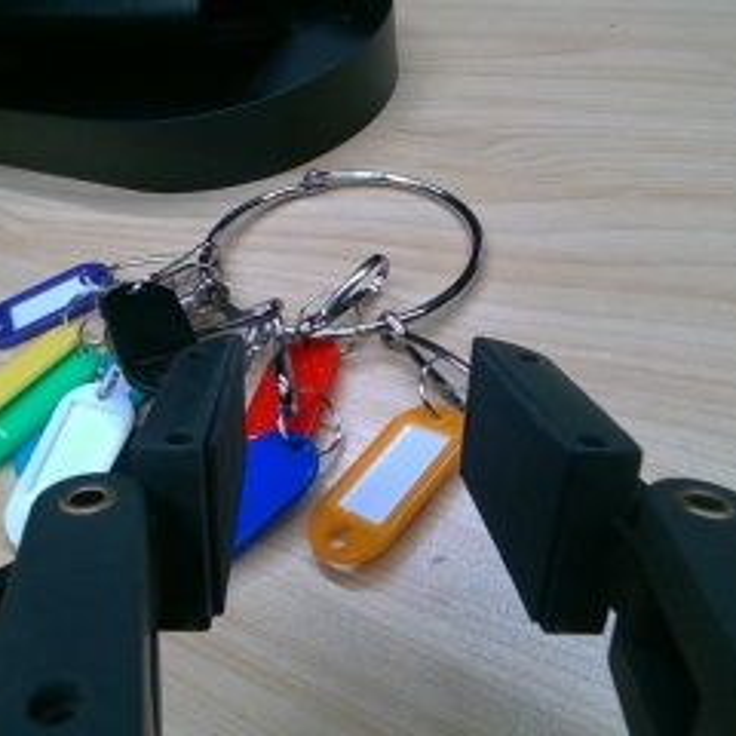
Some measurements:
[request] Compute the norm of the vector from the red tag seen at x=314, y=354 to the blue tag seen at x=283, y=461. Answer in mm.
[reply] 35
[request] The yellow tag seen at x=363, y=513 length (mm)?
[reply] 48
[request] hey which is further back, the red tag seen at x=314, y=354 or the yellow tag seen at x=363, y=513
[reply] red tag
